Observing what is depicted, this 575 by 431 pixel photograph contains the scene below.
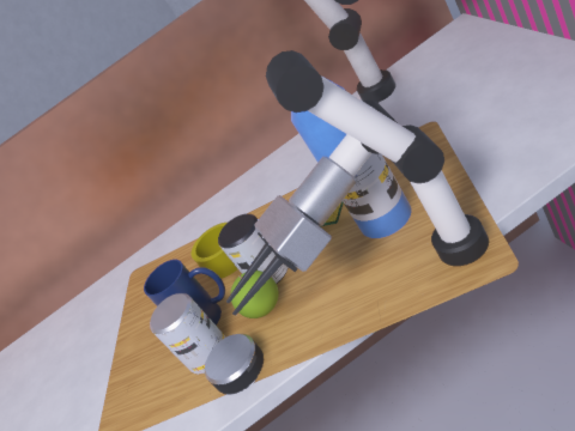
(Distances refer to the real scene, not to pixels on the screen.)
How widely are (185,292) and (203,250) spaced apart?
0.18m

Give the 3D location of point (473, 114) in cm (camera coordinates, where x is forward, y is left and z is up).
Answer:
(111.0, -32.2, 17.5)

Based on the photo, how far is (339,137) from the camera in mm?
888

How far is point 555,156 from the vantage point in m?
0.94

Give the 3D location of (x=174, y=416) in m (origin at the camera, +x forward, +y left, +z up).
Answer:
(0.951, 0.166, -0.293)

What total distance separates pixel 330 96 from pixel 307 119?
0.525 ft

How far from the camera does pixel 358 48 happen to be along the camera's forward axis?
1.24 meters

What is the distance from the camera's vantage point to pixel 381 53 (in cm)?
147.1

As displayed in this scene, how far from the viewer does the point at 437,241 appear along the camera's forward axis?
88.3 centimetres

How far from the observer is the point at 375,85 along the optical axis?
4.212 ft

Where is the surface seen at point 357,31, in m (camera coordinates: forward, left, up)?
(1.204, -0.133, 0.350)

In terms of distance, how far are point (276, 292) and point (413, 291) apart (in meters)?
0.21

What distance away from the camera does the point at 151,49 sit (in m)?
1.28

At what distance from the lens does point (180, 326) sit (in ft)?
3.03

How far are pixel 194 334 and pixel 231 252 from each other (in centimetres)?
14.1

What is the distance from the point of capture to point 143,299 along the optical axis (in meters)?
1.22
